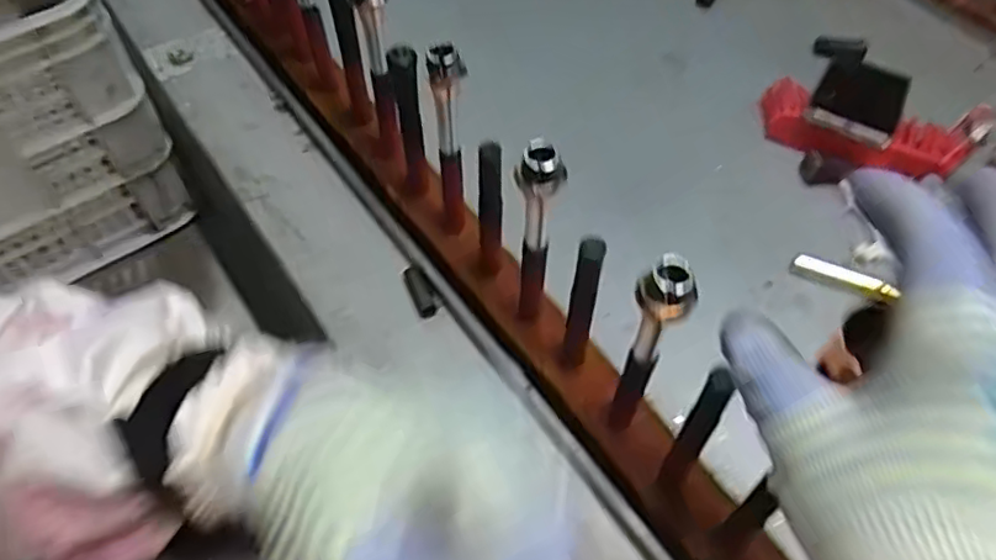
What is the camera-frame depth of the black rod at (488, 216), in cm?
49.8
